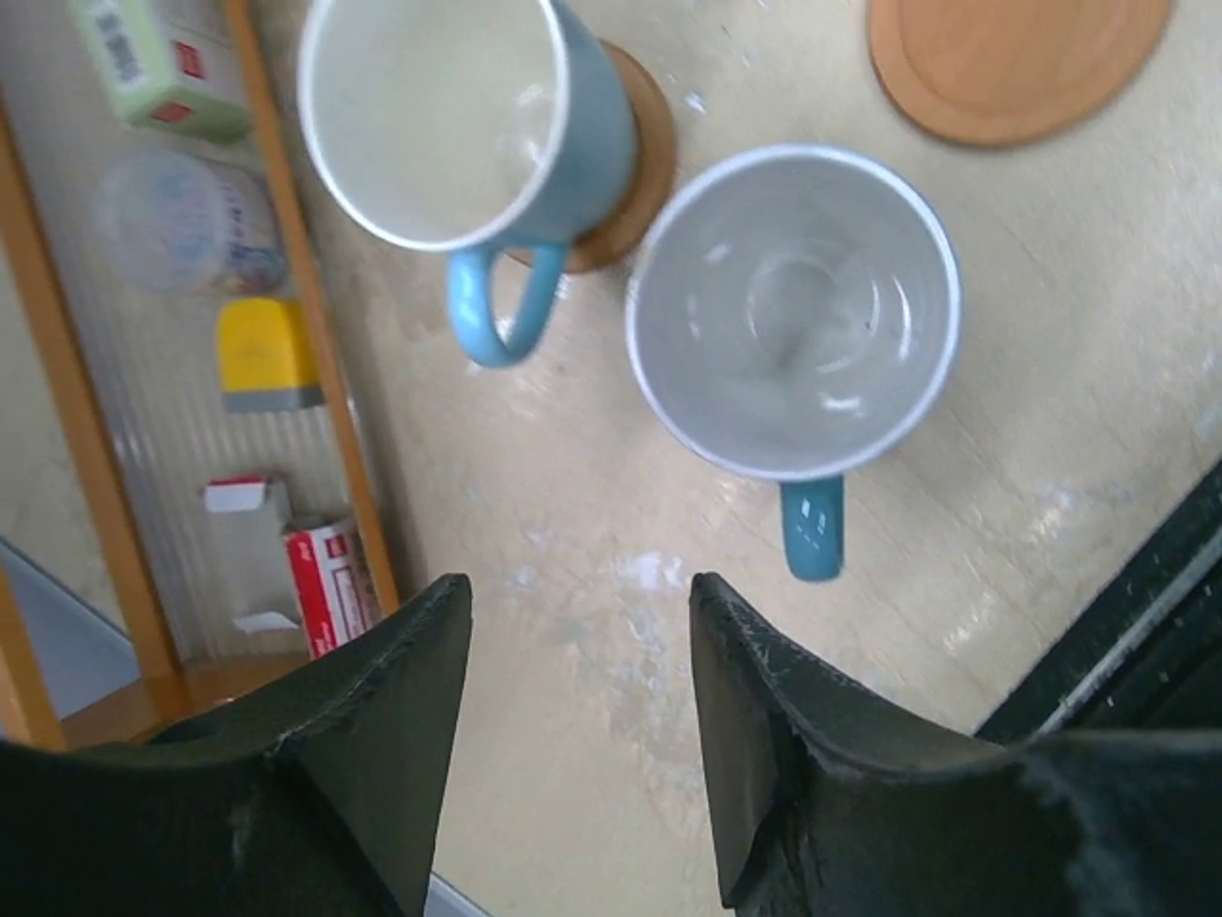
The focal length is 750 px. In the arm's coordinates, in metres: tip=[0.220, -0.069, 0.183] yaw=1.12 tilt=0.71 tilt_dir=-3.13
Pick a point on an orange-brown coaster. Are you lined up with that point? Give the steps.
Orange-brown coaster: pixel (625, 228)
Going straight down, the gripper lands at: (741, 444)
Error right in the image ≈ -0.048 m
Error up in the image ≈ 0.086 m
Image right, in the arm's axes = (cos(yaw), sin(yaw)) = (cos(1.12), sin(1.12)) = (0.436, 0.900)
Image up, in the arm's axes = (-sin(yaw), cos(yaw)) = (-0.900, 0.436)
Move = error right * image right + error up * image up = -0.048 * (0.436, 0.900) + 0.086 * (-0.900, 0.436) = (-0.098, -0.006) m
New position = tip + move = (0.220, -0.069) + (-0.098, -0.006) = (0.122, -0.075) m
Distance to move = sqrt((-0.098)^2 + (-0.006)^2) = 0.098 m
Lined up (within 0.02 m)? 0.098 >= 0.02, so no
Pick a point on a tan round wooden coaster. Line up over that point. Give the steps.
Tan round wooden coaster: pixel (986, 71)
Going straight down, the gripper lands at: (741, 444)
Error right in the image ≈ 0.079 m
Error up in the image ≈ 0.134 m
Image right, in the arm's axes = (cos(yaw), sin(yaw)) = (cos(1.12), sin(1.12)) = (0.436, 0.900)
Image up, in the arm's axes = (-sin(yaw), cos(yaw)) = (-0.900, 0.436)
Move = error right * image right + error up * image up = 0.079 * (0.436, 0.900) + 0.134 * (-0.900, 0.436) = (-0.086, 0.130) m
New position = tip + move = (0.220, -0.069) + (-0.086, 0.130) = (0.134, 0.061) m
Distance to move = sqrt((-0.086)^2 + 0.130^2) = 0.156 m
Lined up already (within 0.02 m)? 0.156 >= 0.02, so no
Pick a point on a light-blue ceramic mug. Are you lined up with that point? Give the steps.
Light-blue ceramic mug: pixel (468, 128)
Going straight down, the gripper lands at: (741, 444)
Error right in the image ≈ -0.099 m
Error up in the image ≈ 0.120 m
Image right, in the arm's axes = (cos(yaw), sin(yaw)) = (cos(1.12), sin(1.12)) = (0.436, 0.900)
Image up, in the arm's axes = (-sin(yaw), cos(yaw)) = (-0.900, 0.436)
Move = error right * image right + error up * image up = -0.099 * (0.436, 0.900) + 0.120 * (-0.900, 0.436) = (-0.151, -0.037) m
New position = tip + move = (0.220, -0.069) + (-0.151, -0.037) = (0.069, -0.106) m
Distance to move = sqrt((-0.151)^2 + (-0.037)^2) = 0.155 m
Lined up (within 0.02 m)? 0.155 >= 0.02, so no
